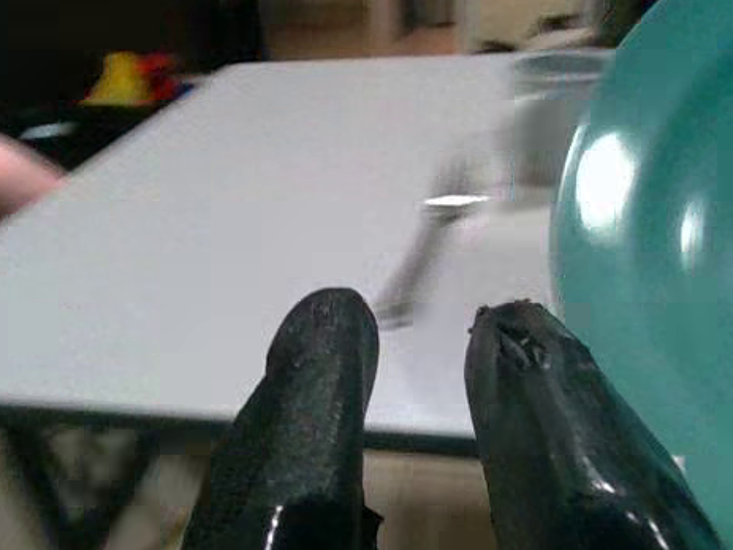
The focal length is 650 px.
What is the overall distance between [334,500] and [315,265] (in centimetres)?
32.8

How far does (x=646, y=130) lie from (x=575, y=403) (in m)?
0.143

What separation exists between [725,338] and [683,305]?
0.043ft

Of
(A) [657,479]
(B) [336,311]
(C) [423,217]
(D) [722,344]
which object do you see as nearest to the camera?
(A) [657,479]

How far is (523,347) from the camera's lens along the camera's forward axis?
79 mm

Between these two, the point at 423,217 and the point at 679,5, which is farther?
the point at 423,217

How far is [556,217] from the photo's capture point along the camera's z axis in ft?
0.618

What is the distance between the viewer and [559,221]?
18.7 cm

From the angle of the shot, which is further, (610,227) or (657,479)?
(610,227)

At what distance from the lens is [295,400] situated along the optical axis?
0.228 ft

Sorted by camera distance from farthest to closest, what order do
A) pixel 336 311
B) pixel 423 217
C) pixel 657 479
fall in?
1. pixel 423 217
2. pixel 336 311
3. pixel 657 479

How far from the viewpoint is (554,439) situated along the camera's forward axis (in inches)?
2.59

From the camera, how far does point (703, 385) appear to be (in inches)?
6.14

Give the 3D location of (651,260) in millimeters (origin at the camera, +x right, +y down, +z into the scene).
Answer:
(78, -4, 176)

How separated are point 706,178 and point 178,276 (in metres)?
0.303

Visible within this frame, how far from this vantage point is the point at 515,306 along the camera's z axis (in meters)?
0.089

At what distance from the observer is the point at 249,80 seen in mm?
843

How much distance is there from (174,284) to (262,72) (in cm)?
54.9

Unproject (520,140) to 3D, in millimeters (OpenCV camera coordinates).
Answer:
(104, -91, 434)

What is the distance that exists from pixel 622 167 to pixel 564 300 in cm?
4.4

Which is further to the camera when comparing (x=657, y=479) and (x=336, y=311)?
(x=336, y=311)

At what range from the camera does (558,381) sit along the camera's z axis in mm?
72

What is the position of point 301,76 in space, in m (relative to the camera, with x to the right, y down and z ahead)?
(-0.084, -0.256, 0.834)
